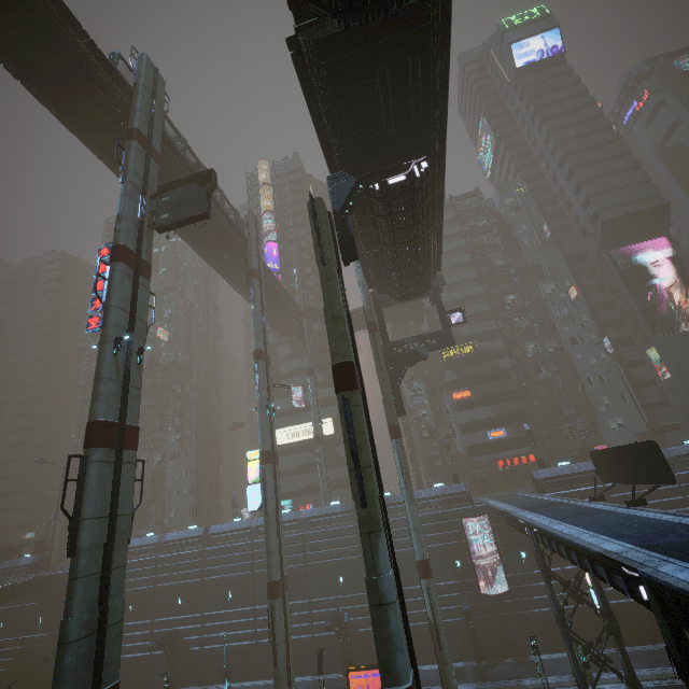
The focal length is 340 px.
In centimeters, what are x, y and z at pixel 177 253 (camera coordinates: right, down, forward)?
(-3742, -2033, 7700)

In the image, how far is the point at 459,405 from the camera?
47469mm

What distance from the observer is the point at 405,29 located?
12.0m

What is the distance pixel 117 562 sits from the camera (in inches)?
521

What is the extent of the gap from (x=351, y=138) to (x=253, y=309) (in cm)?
2094

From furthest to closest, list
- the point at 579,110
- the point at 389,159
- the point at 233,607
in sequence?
the point at 579,110, the point at 233,607, the point at 389,159

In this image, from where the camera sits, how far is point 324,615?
111 feet

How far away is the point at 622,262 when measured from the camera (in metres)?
64.6

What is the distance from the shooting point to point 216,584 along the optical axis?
37156 millimetres

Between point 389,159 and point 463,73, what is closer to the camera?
point 389,159

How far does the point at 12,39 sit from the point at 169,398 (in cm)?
5383

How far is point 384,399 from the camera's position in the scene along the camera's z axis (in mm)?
27344

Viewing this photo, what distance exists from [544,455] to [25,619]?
219 ft

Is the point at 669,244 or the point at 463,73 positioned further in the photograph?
the point at 463,73

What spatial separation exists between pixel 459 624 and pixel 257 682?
65.8 ft

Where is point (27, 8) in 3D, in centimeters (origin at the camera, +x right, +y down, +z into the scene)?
(-1698, -1802, 1845)

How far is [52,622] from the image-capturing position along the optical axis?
39969mm

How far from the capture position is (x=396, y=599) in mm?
9852

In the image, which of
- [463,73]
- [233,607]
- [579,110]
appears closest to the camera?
[233,607]

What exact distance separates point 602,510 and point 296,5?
83.8 feet

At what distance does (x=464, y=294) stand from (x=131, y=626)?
5859cm

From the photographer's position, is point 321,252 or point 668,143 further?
point 668,143

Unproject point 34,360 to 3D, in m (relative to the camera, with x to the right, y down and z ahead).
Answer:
(-68.28, 3.44, 76.00)
